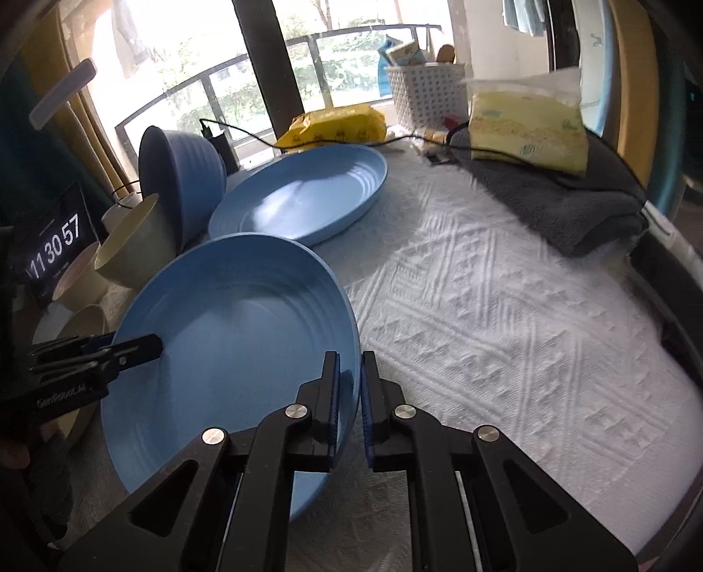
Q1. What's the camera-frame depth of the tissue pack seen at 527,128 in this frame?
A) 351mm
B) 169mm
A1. B

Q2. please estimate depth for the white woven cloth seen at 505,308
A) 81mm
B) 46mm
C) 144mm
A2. C

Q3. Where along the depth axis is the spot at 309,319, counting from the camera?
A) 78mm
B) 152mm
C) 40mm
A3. B

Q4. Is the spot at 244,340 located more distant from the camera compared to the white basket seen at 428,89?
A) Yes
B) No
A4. B

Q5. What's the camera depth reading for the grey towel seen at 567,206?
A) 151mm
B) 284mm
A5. A

